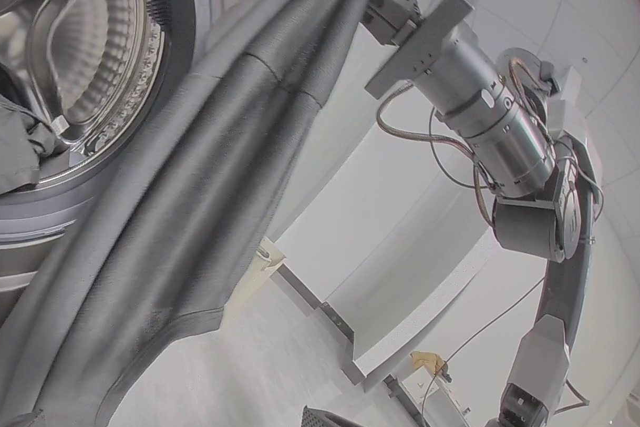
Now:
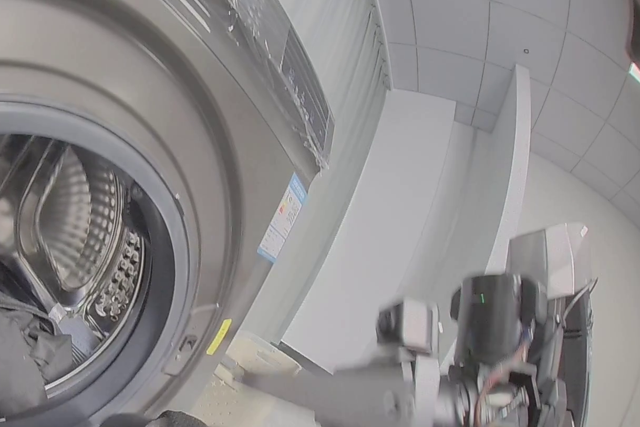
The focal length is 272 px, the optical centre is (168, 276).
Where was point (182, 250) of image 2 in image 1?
[202, 32]
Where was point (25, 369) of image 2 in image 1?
[21, 149]
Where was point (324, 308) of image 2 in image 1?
[319, 227]
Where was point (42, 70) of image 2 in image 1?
out of view
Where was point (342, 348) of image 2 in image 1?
[328, 270]
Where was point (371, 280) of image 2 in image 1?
[372, 211]
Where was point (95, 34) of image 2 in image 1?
out of view
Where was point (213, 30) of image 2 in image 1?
out of view
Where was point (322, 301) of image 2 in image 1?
[319, 219]
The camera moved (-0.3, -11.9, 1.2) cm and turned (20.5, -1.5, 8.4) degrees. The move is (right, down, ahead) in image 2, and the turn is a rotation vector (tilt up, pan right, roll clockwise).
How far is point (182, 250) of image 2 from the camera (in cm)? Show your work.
In image 1: (202, 32)
Lens distortion: too large to triangulate
Depth ≈ 24.9 cm
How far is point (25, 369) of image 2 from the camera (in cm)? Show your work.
In image 1: (21, 149)
Lens distortion: too large to triangulate
Depth ≈ 27.6 cm
